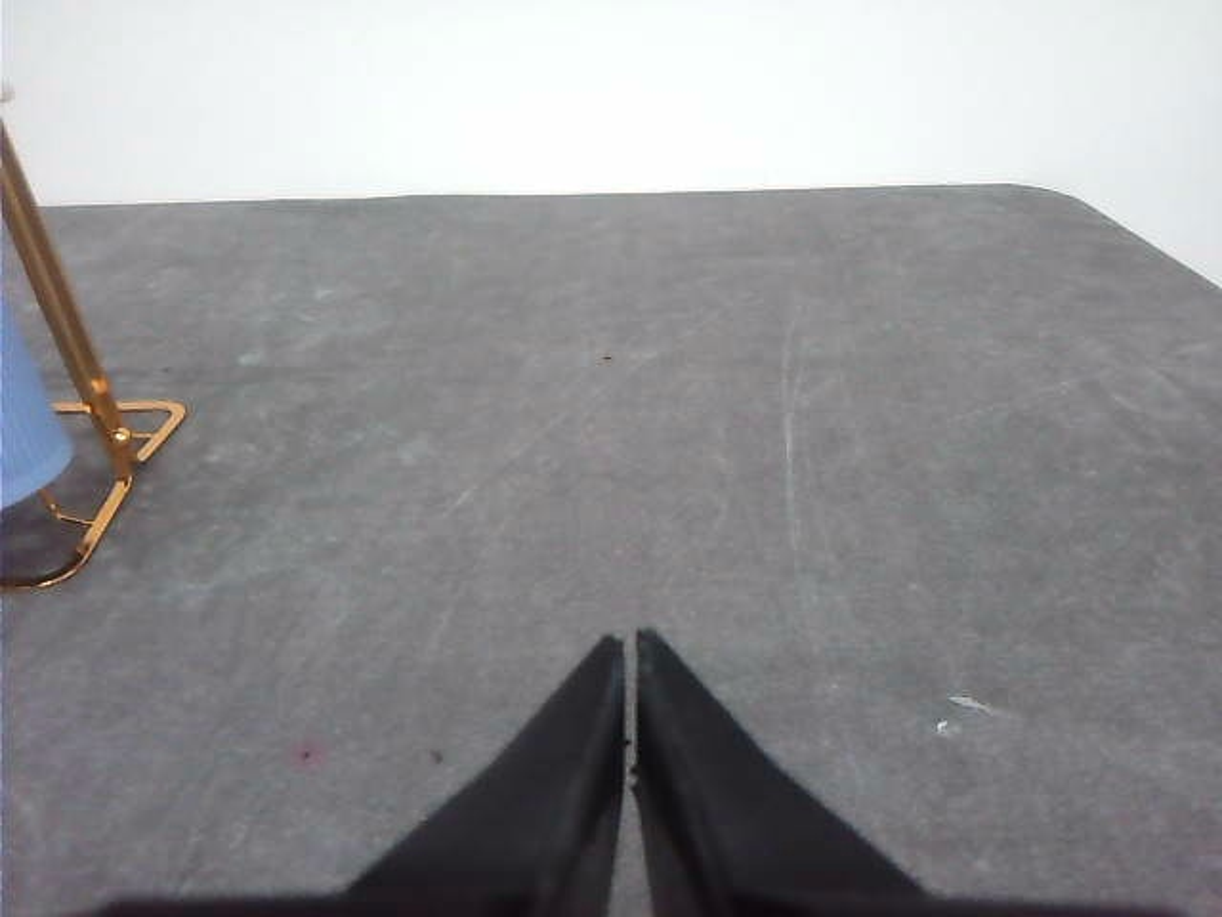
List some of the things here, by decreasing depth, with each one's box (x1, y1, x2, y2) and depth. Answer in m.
- gold metal stand: [0, 124, 187, 590], 0.351 m
- light blue lampshade: [0, 300, 73, 508], 0.289 m

